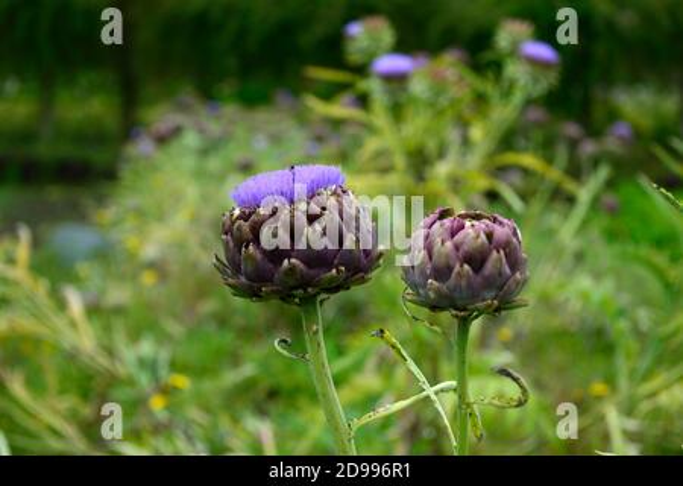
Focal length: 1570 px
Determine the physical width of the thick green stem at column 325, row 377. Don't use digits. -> Twelve millimetres.
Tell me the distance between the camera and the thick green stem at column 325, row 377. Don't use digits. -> Nine hundred forty-seven millimetres.
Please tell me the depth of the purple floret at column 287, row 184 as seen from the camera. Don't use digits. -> Nine hundred twenty-six millimetres.
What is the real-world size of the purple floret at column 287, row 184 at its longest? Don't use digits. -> Sixty-seven millimetres.
